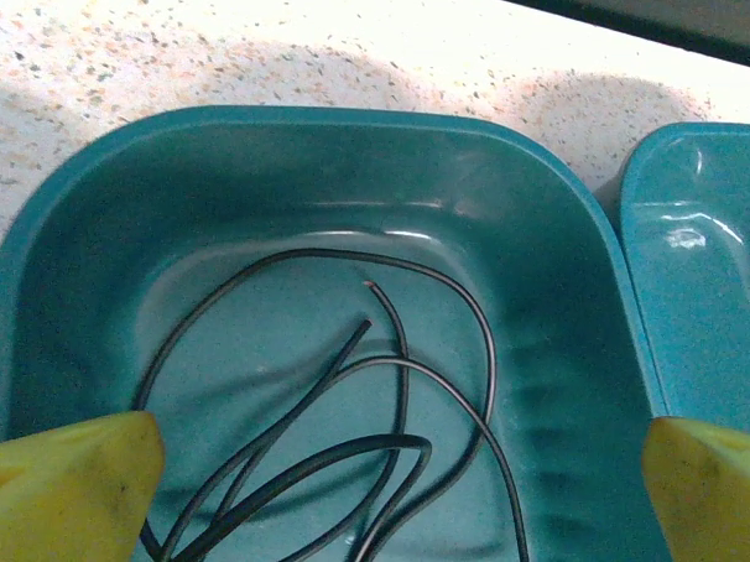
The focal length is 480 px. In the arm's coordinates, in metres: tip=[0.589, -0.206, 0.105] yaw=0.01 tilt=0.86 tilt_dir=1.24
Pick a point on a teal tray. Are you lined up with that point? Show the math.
Teal tray: pixel (191, 193)
Going straight down, the gripper lands at: (314, 433)
Offset right in the picture ≈ -0.048 m
Offset up in the picture ≈ 0.067 m
Picture right, in the arm's axes = (cos(yaw), sin(yaw)) = (cos(0.01), sin(0.01)) = (1.000, 0.010)
Picture up, in the arm's axes = (-sin(yaw), cos(yaw)) = (-0.010, 1.000)
Move = offset right × picture right + offset up × picture up = -0.048 × (1.000, 0.010) + 0.067 × (-0.010, 1.000) = (-0.049, 0.067) m
Target = tip + move = (0.589, -0.206) + (-0.049, 0.067) = (0.540, -0.139) m
Length of the move = √((-0.049)² + 0.067²) = 0.083 m
Lined up (within 0.02 m)? 0.083 ≥ 0.02, so no
